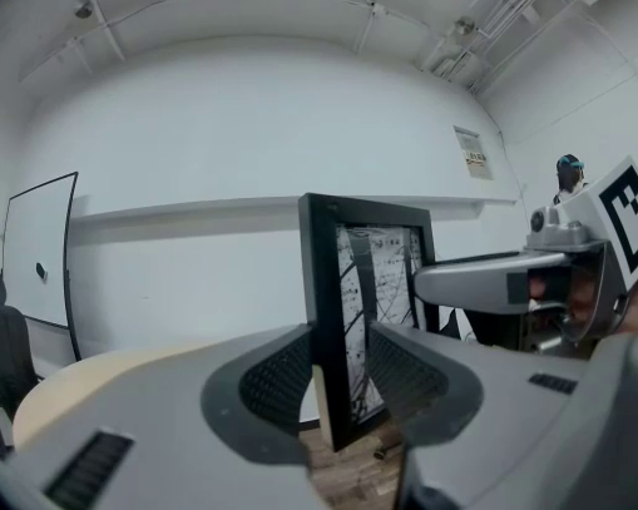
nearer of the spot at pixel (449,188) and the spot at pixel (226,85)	the spot at pixel (226,85)
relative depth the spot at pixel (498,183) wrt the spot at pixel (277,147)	33.6cm
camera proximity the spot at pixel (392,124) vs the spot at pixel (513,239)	the spot at pixel (392,124)
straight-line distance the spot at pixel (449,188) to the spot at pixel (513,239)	115.3cm
